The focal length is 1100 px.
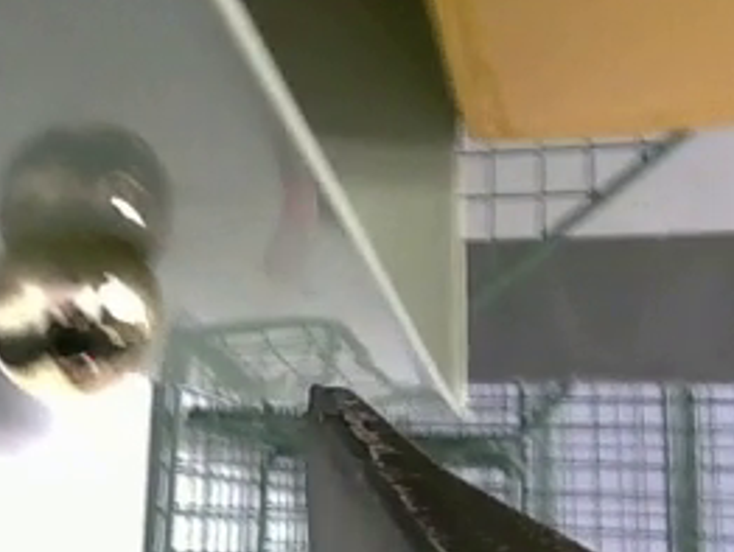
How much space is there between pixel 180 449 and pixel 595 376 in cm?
12.8

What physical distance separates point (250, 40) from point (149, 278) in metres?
0.05

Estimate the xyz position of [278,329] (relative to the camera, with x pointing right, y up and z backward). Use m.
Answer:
(-0.015, -0.009, -0.181)

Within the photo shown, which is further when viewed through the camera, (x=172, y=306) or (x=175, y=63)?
(x=172, y=306)

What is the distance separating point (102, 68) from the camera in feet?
0.33

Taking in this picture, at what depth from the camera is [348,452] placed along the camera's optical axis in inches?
4.64

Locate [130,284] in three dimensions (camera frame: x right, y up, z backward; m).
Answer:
(-0.030, -0.001, -0.135)

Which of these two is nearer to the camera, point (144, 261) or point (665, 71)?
point (144, 261)

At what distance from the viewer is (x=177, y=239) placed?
0.14 meters

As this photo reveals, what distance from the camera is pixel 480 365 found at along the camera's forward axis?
362 millimetres

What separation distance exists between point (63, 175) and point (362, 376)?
0.325 ft

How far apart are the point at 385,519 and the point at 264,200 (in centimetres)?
4.5

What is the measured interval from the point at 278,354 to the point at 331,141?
2.63 inches

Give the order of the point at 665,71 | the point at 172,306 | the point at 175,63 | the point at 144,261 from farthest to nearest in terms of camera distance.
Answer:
the point at 665,71 > the point at 172,306 > the point at 144,261 > the point at 175,63

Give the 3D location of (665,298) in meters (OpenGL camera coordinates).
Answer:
(0.086, -0.007, -0.350)

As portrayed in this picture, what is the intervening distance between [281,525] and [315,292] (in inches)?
11.14

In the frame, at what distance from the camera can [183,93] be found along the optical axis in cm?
10.6

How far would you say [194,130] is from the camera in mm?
113

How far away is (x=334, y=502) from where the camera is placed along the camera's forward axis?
0.411 ft

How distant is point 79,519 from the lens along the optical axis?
0.27 metres

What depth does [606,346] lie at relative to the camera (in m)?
0.35

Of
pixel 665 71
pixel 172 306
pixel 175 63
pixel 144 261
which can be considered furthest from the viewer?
pixel 665 71
